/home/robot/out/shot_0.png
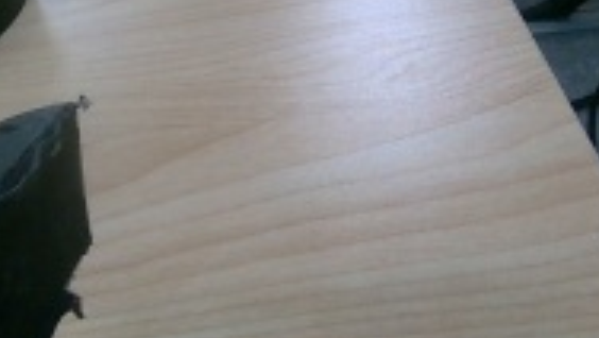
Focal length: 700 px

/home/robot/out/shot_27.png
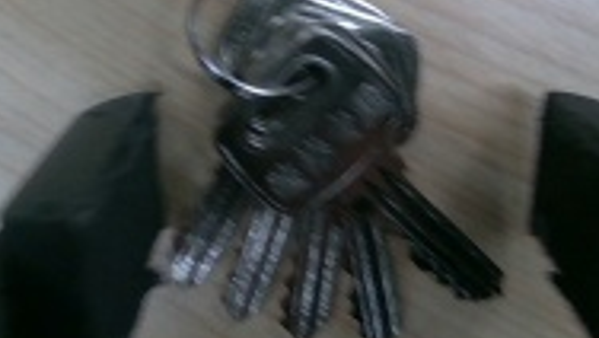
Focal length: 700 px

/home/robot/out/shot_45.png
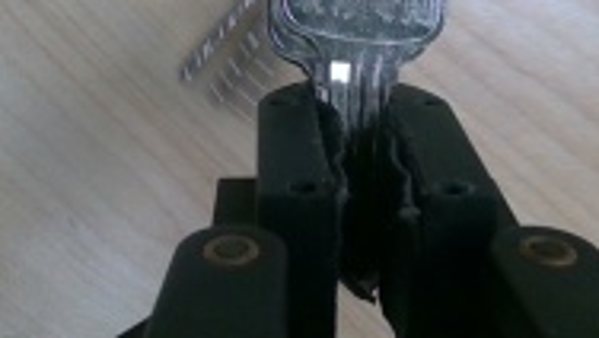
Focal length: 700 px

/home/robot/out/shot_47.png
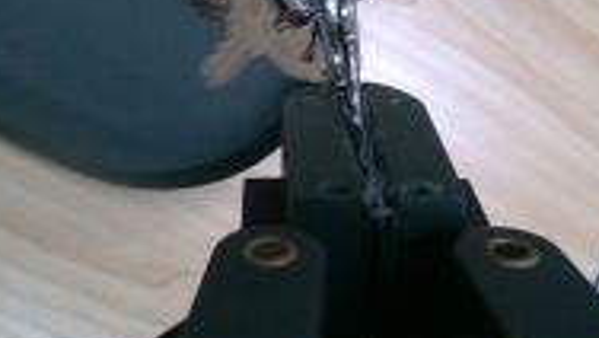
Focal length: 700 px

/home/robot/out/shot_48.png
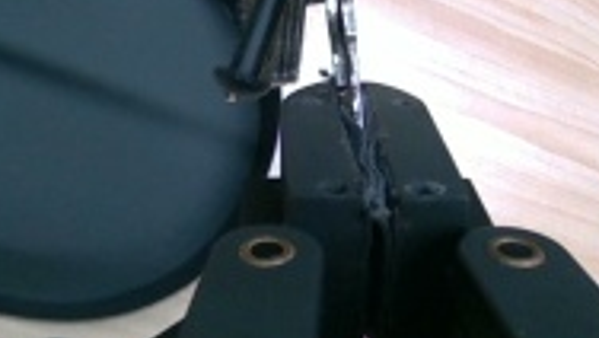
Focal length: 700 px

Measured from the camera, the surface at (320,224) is 8.2 cm away.
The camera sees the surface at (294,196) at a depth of 8.1 cm.
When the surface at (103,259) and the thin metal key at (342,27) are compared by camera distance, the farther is the surface at (103,259).
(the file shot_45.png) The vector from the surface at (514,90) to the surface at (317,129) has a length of 7.6 cm.
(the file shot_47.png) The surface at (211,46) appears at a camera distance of 29.2 cm.
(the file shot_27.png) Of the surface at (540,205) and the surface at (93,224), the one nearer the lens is the surface at (93,224).
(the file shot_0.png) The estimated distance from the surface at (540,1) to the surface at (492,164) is 130.8 cm.
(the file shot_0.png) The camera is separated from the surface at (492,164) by 18.7 cm.
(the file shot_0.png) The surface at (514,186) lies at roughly 18.0 cm from the camera.
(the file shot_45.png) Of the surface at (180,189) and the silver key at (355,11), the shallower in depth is the silver key at (355,11).
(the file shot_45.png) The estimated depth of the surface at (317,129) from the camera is 9.5 cm.
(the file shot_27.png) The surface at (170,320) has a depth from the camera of 11.3 cm.
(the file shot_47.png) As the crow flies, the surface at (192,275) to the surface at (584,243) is 20.5 cm.
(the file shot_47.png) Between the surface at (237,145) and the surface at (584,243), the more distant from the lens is the surface at (584,243).
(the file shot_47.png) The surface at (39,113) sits 27.5 cm from the camera.
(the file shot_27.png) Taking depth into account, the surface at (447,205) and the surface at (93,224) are 6.2 cm apart.
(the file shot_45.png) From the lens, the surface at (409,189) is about 8.6 cm away.
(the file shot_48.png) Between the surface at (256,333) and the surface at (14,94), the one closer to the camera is the surface at (256,333).
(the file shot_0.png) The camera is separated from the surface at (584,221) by 16.9 cm.
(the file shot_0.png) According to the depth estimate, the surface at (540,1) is 137.5 cm from the camera.
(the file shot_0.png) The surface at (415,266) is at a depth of 16.6 cm.
